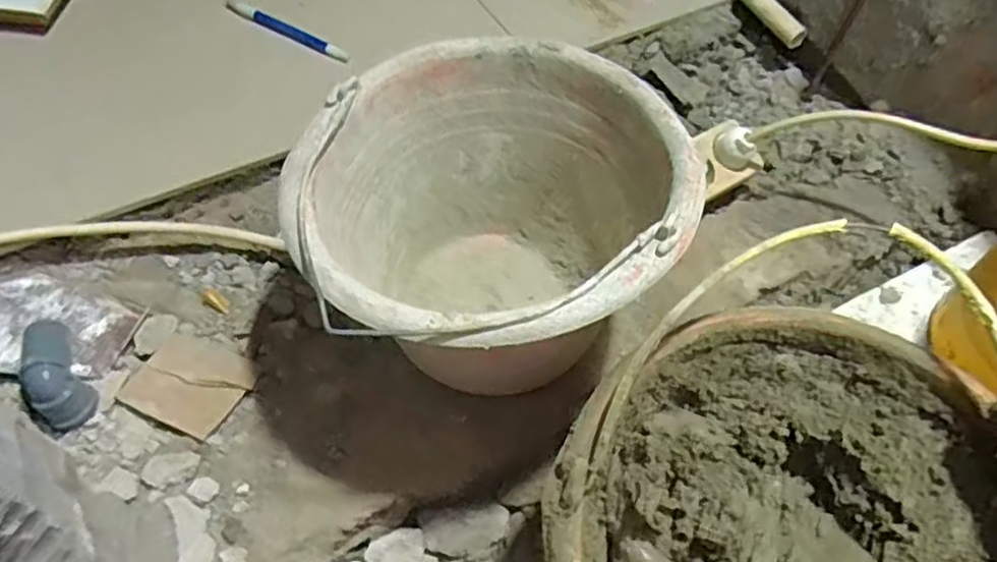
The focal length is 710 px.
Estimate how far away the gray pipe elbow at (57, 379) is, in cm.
47.6
